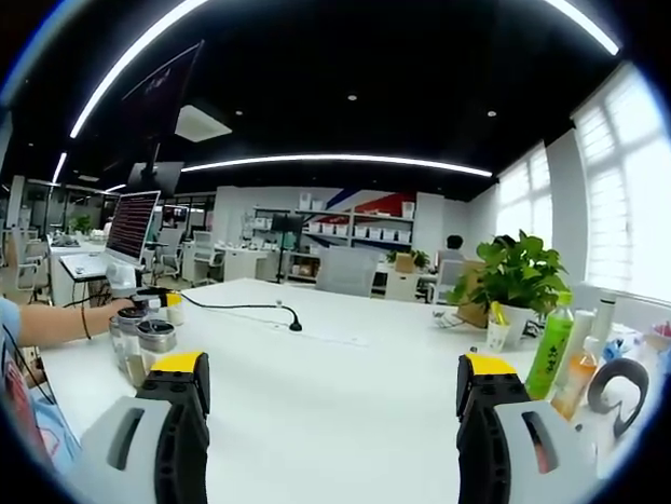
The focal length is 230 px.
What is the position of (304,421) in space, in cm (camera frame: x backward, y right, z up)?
(-24.6, -4.2, -23.2)

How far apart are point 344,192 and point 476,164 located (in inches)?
121.17

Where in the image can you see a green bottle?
(550, 352)

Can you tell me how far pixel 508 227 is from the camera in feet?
9.523

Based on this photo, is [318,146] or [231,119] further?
[318,146]

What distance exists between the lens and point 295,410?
26.8cm

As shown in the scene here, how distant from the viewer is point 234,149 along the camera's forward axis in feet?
12.198

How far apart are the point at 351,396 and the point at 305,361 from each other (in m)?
0.142

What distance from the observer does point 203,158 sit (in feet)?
13.092

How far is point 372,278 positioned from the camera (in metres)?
1.527

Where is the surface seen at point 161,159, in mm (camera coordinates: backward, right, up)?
(-3666, -3902, 2091)

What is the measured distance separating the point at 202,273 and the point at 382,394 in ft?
13.304

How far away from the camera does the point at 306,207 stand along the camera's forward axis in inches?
211.33

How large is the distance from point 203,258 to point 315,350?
355.9 cm

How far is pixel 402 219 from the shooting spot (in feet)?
16.255

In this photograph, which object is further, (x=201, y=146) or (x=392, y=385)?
(x=201, y=146)

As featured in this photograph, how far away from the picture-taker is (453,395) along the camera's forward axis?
0.310m

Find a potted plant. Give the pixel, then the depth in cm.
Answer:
(517, 278), 49.4 cm

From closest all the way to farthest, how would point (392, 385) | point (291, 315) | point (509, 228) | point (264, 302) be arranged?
point (392, 385), point (291, 315), point (264, 302), point (509, 228)
